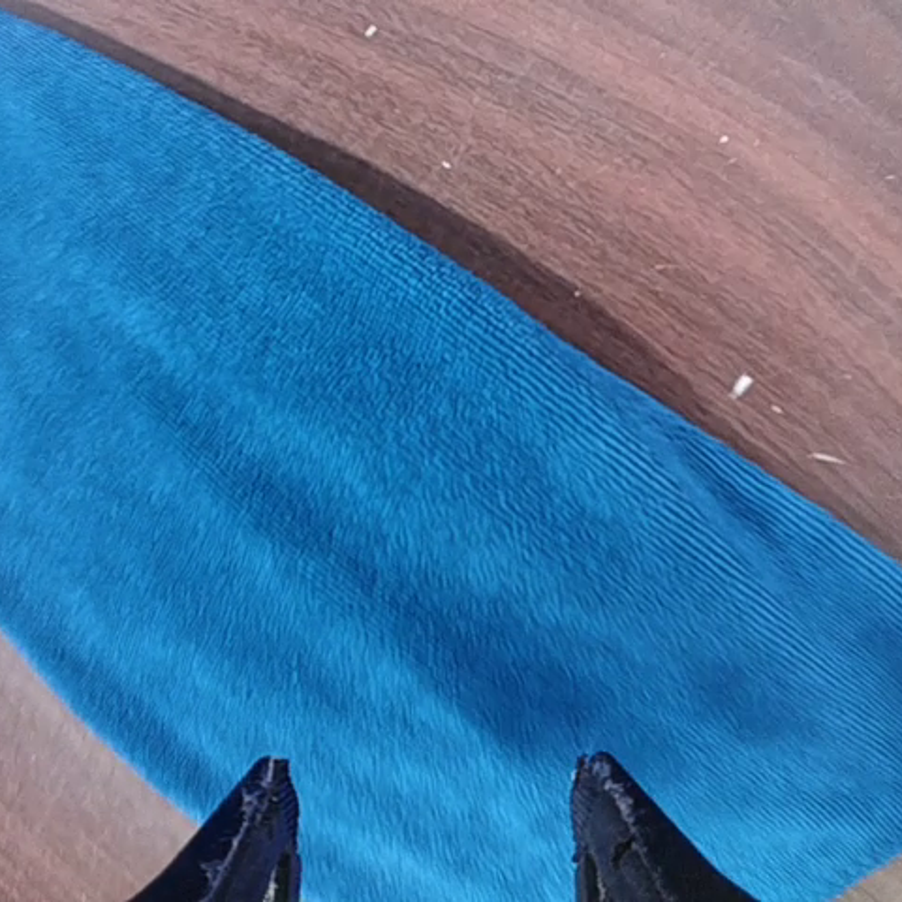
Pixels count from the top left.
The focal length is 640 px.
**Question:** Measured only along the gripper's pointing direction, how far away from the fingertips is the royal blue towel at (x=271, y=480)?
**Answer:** About 0.052m

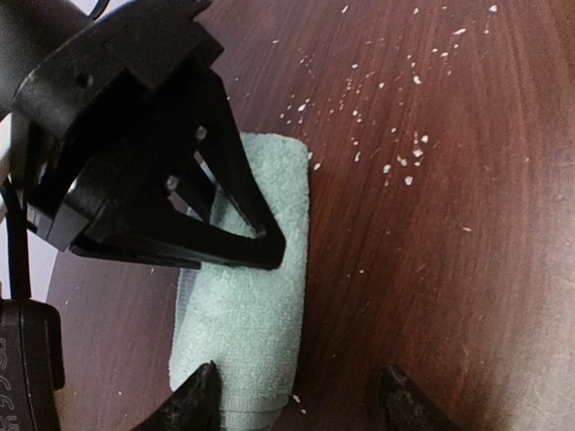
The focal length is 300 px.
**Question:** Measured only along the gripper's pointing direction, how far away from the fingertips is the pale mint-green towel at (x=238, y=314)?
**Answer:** About 0.023m

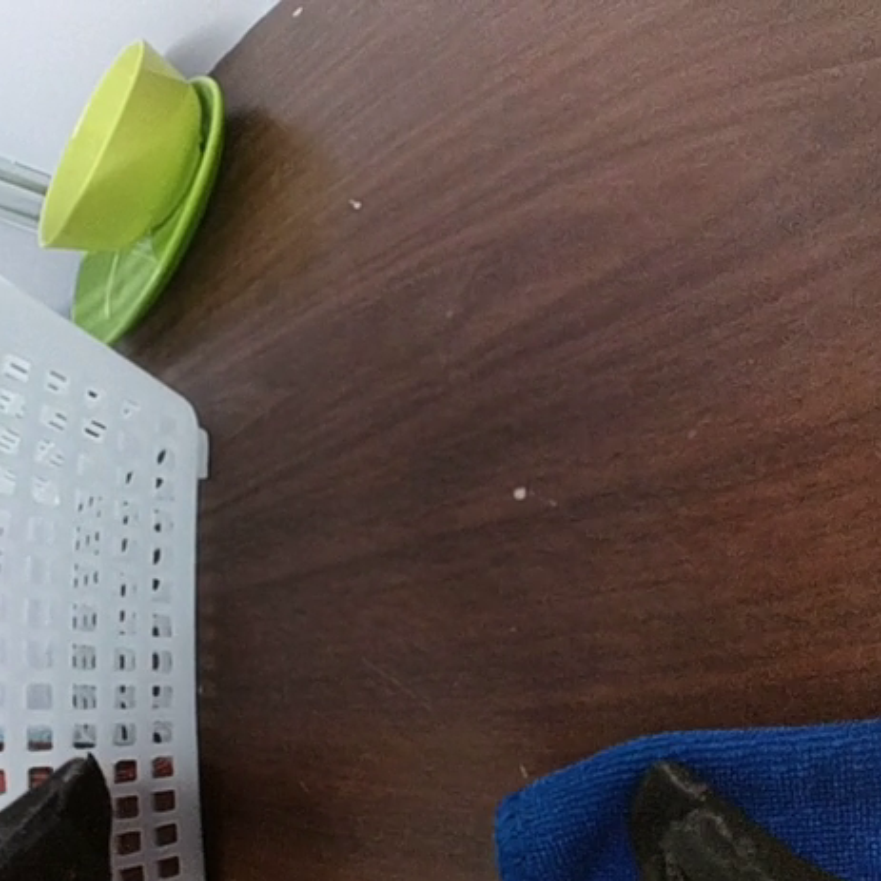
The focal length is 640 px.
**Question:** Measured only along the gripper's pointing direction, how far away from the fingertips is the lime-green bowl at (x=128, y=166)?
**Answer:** About 0.207m

